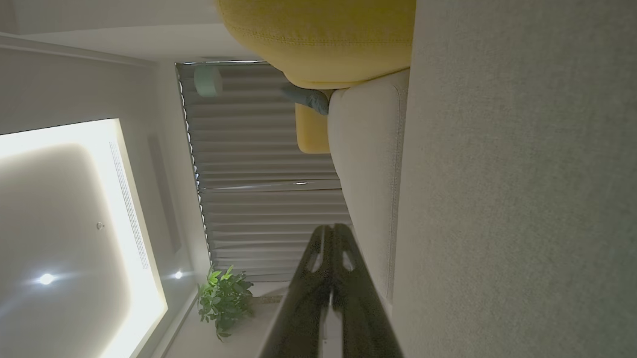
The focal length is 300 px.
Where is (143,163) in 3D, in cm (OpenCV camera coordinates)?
(-196.8, -17.4, 343.7)

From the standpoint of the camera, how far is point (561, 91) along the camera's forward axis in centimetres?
13.9

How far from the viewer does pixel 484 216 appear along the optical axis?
19.6 centimetres

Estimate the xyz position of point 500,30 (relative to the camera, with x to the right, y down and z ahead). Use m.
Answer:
(0.112, -0.091, 0.185)

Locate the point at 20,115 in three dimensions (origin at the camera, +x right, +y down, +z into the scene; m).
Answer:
(-1.987, -0.425, 2.017)

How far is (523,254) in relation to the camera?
160mm

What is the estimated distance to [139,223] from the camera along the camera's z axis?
10.295 feet

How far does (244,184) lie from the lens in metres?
4.072

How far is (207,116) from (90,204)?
173.1cm

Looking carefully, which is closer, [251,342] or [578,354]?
[578,354]

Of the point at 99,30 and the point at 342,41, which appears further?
the point at 99,30

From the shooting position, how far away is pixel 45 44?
205.6 cm

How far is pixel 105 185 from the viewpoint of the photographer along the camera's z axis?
2759 mm

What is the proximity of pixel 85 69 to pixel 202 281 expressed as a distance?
3094mm

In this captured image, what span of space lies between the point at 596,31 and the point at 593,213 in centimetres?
7.7

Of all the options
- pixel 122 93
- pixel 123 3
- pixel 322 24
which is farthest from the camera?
pixel 122 93

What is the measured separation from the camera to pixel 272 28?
20.05 inches

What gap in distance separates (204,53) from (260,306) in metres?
2.984

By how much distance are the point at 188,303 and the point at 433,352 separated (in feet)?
14.950

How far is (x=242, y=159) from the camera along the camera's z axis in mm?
3990

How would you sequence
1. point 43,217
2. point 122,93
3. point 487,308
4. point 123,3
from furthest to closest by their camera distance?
point 122,93
point 43,217
point 123,3
point 487,308

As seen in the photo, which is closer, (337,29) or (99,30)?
(337,29)

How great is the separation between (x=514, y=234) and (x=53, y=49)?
291.0 cm
